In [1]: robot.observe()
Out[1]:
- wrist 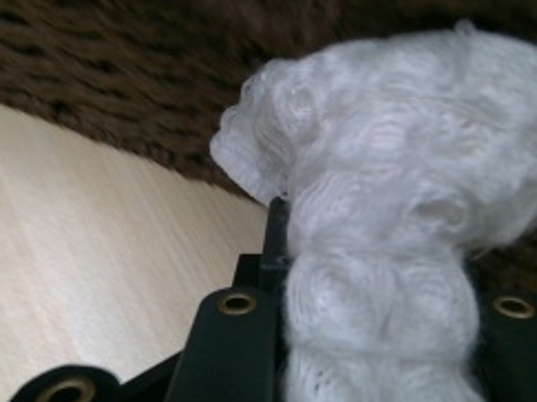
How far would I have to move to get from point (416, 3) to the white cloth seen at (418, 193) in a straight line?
My estimate is 0.025 meters.
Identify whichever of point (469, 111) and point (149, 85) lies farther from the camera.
Point (149, 85) is more distant.
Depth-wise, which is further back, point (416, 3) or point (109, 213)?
Point (109, 213) is deeper.
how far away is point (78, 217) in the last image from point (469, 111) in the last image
Somewhere around 0.123 meters.
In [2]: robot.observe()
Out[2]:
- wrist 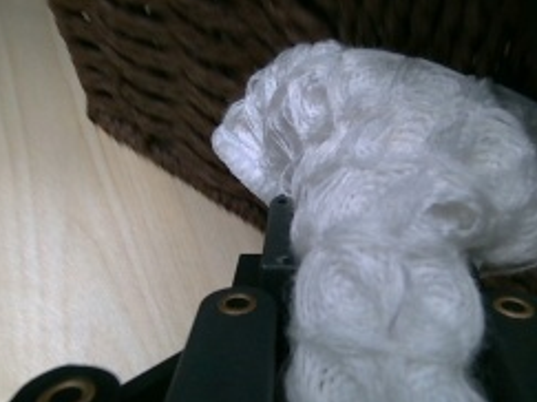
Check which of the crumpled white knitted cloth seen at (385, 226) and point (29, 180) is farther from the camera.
point (29, 180)
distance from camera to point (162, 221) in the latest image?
I'd say 0.167 meters.
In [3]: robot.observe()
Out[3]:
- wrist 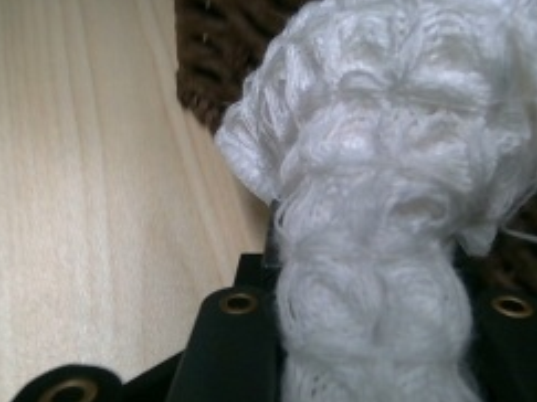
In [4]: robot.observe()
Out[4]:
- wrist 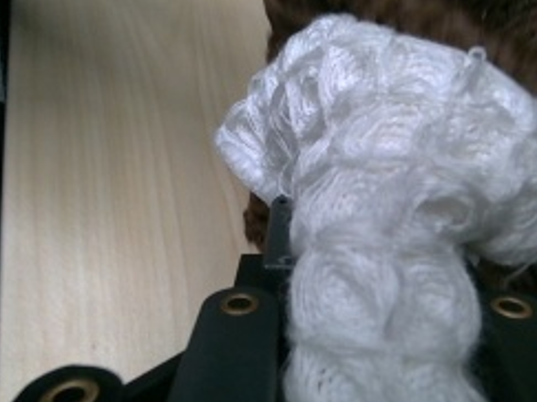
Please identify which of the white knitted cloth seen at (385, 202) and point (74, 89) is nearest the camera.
The white knitted cloth seen at (385, 202), by the look of it.
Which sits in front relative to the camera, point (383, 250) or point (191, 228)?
It looks like point (383, 250) is nearer.
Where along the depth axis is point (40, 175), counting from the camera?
I'd say 0.188 meters.
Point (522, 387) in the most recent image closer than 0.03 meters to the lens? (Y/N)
N.
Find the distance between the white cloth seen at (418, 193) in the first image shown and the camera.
Maybe 0.063 meters.
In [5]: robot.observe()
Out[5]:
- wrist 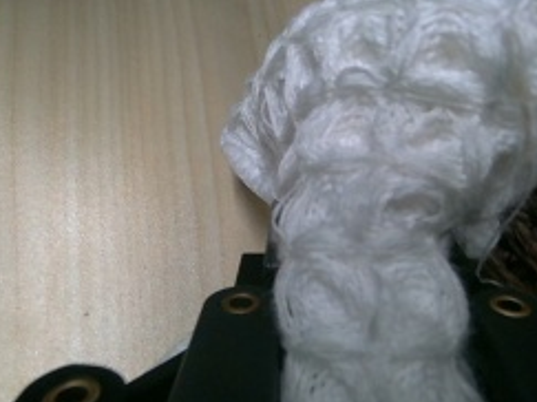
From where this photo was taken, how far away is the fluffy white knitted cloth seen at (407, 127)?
It's roughly 0.072 meters from the lens.
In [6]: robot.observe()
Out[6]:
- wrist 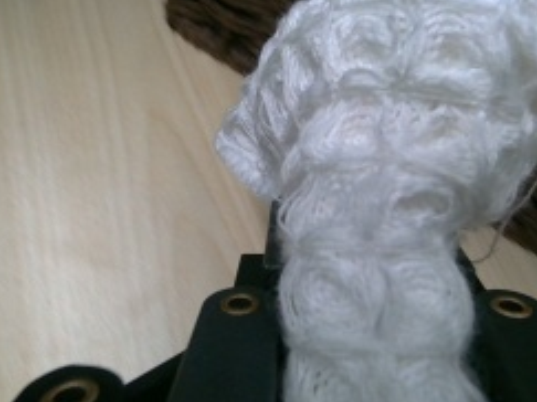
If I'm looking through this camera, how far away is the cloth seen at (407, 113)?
Close to 0.068 meters.
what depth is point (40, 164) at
Close to 0.157 meters.
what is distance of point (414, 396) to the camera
Approximately 0.061 meters.
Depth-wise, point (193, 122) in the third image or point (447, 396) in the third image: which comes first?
The closer one is point (447, 396) in the third image.
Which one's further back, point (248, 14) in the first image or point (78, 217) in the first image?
Point (78, 217) in the first image lies farther out.
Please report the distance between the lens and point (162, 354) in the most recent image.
It's 0.133 meters away.
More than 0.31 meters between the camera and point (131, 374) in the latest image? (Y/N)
N.
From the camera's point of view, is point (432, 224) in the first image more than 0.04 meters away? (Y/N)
Y.
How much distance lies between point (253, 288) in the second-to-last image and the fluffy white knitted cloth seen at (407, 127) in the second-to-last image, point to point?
0.036 meters or so.
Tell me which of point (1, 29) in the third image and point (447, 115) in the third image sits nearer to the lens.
The nearer one is point (447, 115) in the third image.
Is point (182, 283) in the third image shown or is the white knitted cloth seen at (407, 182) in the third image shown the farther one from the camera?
Looks like point (182, 283) in the third image shown.
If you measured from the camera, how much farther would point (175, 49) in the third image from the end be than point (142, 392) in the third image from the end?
About 0.164 meters.
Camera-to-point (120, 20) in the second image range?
Roughly 0.124 meters from the viewpoint.
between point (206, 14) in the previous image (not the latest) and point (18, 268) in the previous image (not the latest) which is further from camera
My answer is point (206, 14) in the previous image (not the latest).
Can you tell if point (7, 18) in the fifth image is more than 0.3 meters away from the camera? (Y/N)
N.
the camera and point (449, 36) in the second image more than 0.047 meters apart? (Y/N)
Y.
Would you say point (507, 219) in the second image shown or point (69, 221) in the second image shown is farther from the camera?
Point (69, 221) in the second image shown, by depth.
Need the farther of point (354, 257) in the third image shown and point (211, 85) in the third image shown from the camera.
That would be point (211, 85) in the third image shown.
